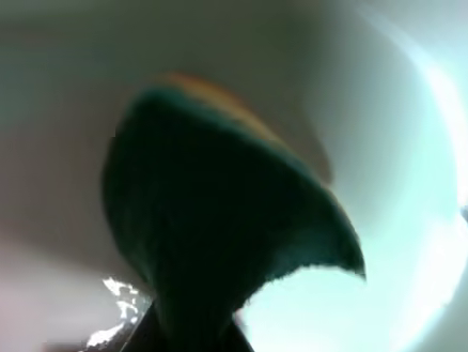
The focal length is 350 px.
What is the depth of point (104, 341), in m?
0.104
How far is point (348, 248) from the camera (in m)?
0.103
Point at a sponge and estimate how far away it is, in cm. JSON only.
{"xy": [215, 214], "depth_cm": 8.3}
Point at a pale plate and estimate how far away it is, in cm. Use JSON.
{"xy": [407, 224], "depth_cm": 10.2}
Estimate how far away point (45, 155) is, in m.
0.082
